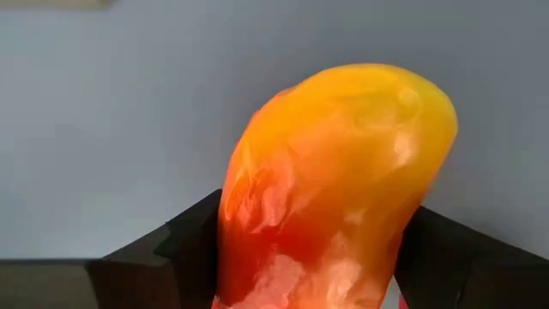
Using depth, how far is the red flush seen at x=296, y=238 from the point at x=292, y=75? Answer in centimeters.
6.1 cm
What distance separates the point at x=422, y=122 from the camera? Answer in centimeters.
7.2 cm
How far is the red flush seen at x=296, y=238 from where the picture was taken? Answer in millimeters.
74 mm
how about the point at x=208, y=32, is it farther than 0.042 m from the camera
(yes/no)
Yes
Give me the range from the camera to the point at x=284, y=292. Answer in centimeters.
7.7 cm
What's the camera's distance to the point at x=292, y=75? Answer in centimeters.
10.5 cm
